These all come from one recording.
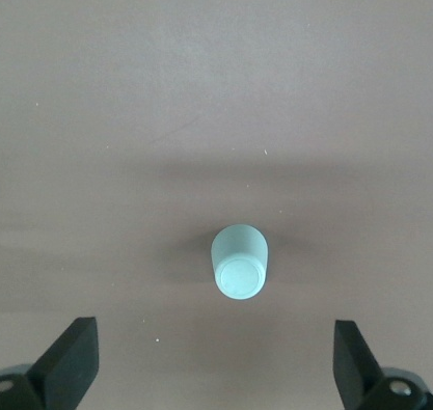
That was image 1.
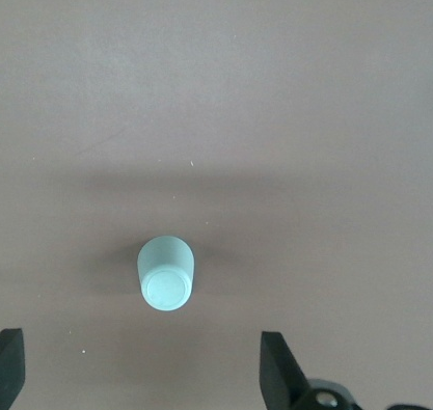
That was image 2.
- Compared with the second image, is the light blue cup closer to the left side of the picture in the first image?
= no
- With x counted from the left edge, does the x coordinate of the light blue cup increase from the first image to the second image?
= no
